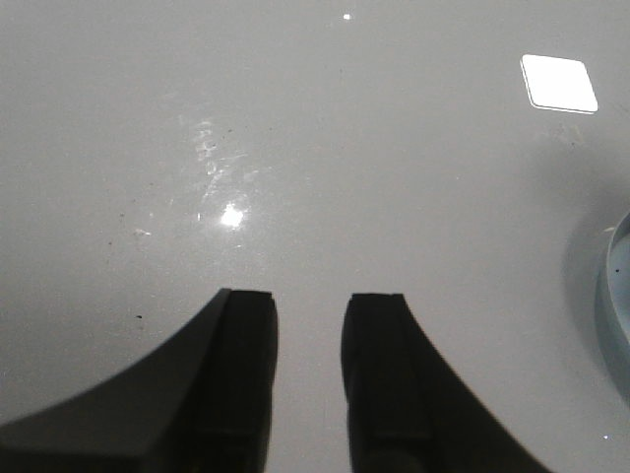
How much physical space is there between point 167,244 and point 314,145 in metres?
0.130

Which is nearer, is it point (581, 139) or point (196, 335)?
point (196, 335)

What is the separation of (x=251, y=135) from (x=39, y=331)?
7.30 inches

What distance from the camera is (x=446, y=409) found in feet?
0.251

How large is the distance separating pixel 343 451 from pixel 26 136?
0.949 feet

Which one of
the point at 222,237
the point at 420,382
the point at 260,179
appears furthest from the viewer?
the point at 260,179

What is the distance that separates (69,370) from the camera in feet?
0.860

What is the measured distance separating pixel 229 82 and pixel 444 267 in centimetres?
21.8

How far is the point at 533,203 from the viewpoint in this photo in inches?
14.23

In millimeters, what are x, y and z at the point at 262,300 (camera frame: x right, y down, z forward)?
(-12, 20, 112)

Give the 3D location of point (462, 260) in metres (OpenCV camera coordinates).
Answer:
(0.099, 0.031, 0.328)

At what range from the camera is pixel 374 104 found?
392 millimetres

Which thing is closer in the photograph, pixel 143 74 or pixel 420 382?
pixel 420 382

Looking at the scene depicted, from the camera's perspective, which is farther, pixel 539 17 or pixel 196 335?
pixel 539 17

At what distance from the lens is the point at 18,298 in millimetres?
278

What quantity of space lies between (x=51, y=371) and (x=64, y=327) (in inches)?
0.93

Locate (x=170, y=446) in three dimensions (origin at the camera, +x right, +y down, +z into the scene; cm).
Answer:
(-1.9, 3.1, 6.5)

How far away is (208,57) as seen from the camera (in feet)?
1.299

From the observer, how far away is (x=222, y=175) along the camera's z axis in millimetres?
338

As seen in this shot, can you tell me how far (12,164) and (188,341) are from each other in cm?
29.6

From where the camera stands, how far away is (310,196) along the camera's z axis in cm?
33.9

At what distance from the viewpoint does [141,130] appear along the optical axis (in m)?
0.349

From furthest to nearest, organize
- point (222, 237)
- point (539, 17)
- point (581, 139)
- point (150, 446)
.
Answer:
point (539, 17) → point (581, 139) → point (222, 237) → point (150, 446)
